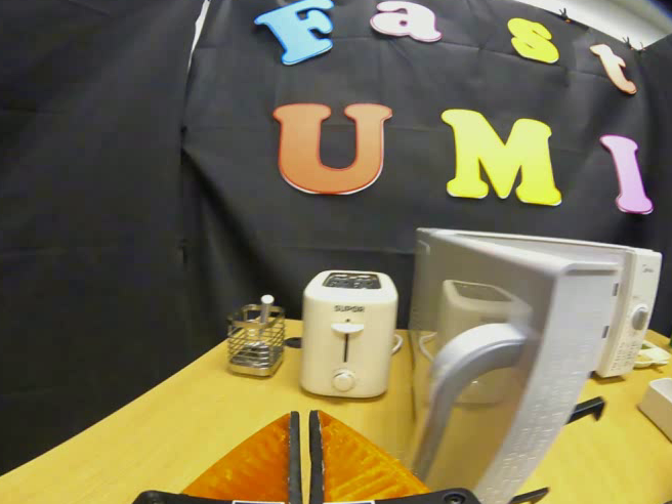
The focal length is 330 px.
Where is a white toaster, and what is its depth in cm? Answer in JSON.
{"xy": [348, 316], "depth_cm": 37.7}
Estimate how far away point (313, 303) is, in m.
0.388
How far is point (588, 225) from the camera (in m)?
0.656
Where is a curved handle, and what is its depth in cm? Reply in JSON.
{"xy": [485, 349], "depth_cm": 11.3}
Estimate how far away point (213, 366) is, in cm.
48.6
